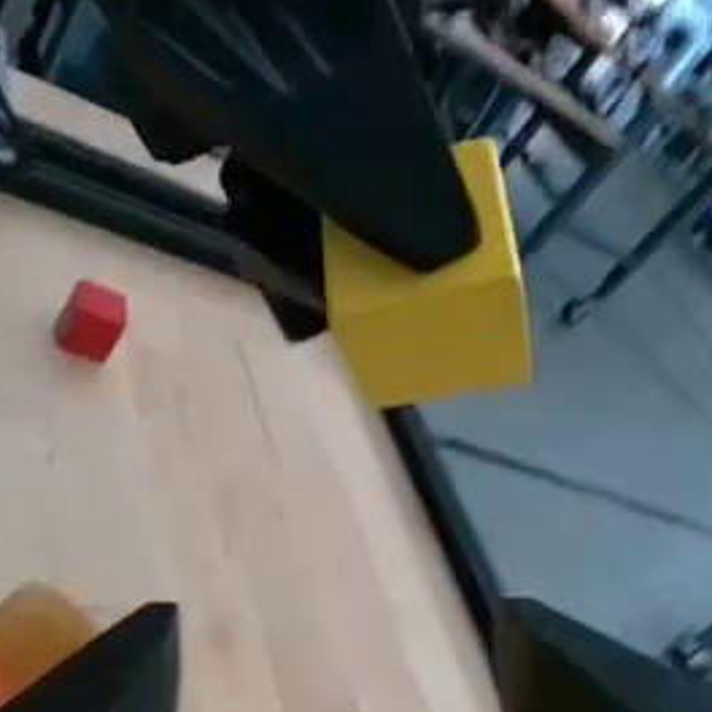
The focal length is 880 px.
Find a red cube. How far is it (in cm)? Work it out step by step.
Pixel: (93, 316)
Edges: (75, 355), (108, 290)
Size in the image = √((108 - 75)² + (355 - 290)²) = 73 px
Physical size ≈ 4.0 cm
Depth = focal length × physical size / size in the image = 880 × 4.0 / 73 = 48.2 cm
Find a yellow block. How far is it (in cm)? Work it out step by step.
Pixel: (430, 330)
Edges: (326, 292), (517, 258)
Size in the image = √((517 - 326)² + (292 - 258)²) = 194 px
Physical size ≈ 2.9 cm
Depth = focal length × physical size / size in the image = 880 × 2.9 / 194 = 13.2 cm
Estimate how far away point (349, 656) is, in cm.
45.0
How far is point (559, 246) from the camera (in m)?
3.99
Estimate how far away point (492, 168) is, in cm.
14.2
